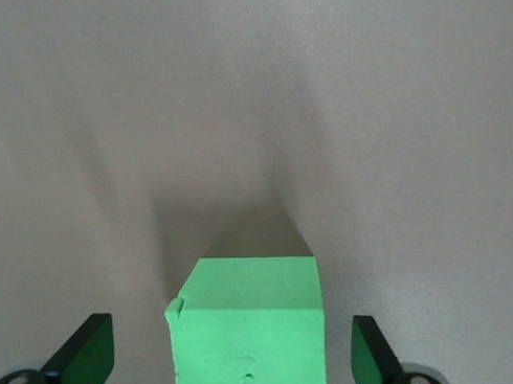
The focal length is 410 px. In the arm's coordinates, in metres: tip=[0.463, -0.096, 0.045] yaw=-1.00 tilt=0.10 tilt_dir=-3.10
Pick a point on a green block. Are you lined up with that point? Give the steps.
Green block: pixel (248, 349)
Spot straight below the gripper: (232, 338)
Offset right in the picture ~ 0.008 m
Offset up in the picture ~ -0.001 m
Picture right, in the arm's axes = (cos(yaw), sin(yaw)) = (cos(-1.00), sin(-1.00)) = (0.540, -0.841)
Picture up, in the arm's axes = (-sin(yaw), cos(yaw)) = (0.841, 0.540)
Move = offset right * picture right + offset up * picture up = 0.008 * (0.540, -0.841) + (-0.001) * (0.841, 0.540) = (0.003, -0.007) m
New position = tip + move = (0.463, -0.096) + (0.003, -0.007) = (0.466, -0.103) m
Length of the move = sqrt(0.003**2 + (-0.007)**2) = 0.008 m
Lined up (within 0.02 m)? 0.008 < 0.02, so yes
